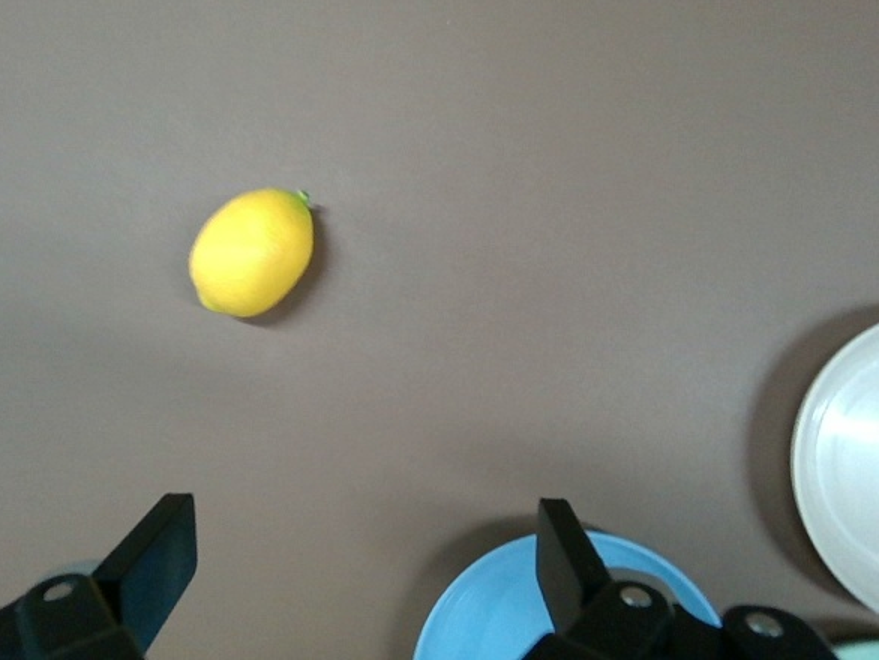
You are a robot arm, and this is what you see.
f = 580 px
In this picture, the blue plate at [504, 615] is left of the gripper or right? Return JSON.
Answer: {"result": "right"}
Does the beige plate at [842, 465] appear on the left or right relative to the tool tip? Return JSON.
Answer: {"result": "right"}
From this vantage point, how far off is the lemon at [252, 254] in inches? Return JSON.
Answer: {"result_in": 13.3}
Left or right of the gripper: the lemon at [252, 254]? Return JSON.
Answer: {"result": "left"}
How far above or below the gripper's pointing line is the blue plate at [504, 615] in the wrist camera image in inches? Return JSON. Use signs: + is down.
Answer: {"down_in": 6.0}
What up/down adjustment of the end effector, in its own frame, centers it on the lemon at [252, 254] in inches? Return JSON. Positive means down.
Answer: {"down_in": -3.0}
